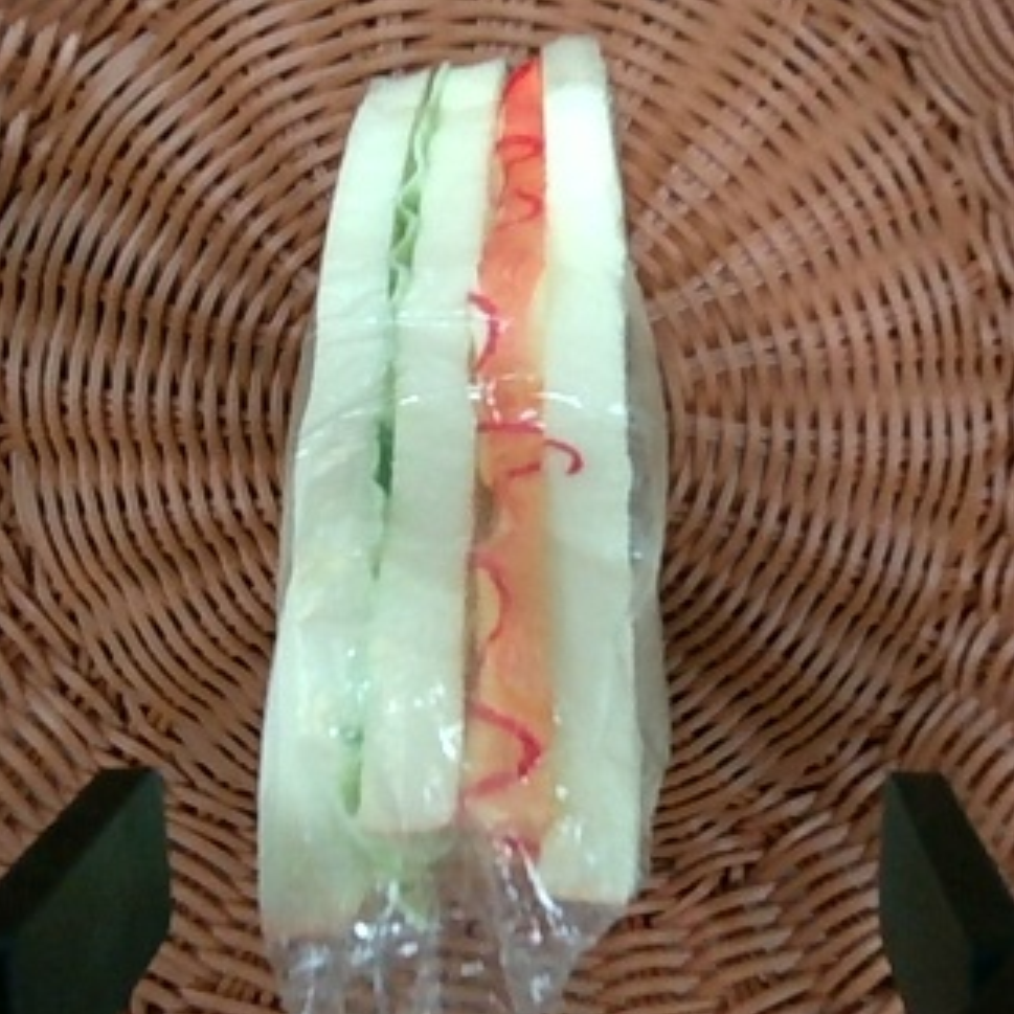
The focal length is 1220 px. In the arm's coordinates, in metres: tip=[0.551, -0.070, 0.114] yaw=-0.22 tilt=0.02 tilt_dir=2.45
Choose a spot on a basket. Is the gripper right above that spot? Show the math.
Basket: at (45, 42)
Going straight down, the gripper lands at: (533, 792)
Gap right in the image ~ -0.102 m
Gap up in the image ~ 0.111 m
Image right, in the arm's axes = (cos(yaw), sin(yaw)) = (cos(-0.22), sin(-0.22)) = (0.976, -0.218)
Image up, in the arm's axes = (-sin(yaw), cos(yaw)) = (0.218, 0.976)
Move = gap right * image right + gap up * image up = -0.102 * (0.976, -0.218) + 0.111 * (0.218, 0.976) = (-0.075, 0.131) m
Goal = tip + move = (0.551, -0.070) + (-0.075, 0.131) = (0.476, 0.061) m
Length of the move = sqrt((-0.075)**2 + 0.131**2) = 0.151 m
Lined up (within 0.02 m)? 0.151 >= 0.02, so no
